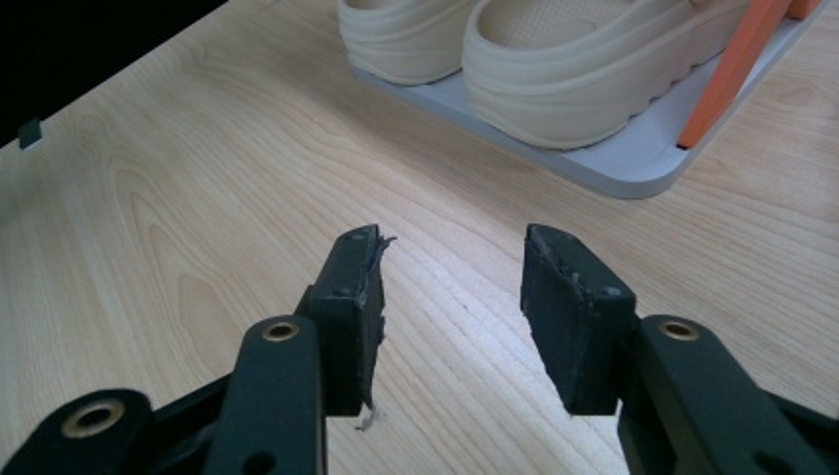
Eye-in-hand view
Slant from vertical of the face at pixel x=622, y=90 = 4 deg
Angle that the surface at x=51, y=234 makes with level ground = 0 deg
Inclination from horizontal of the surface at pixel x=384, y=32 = 83 deg
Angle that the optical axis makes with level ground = 52 deg
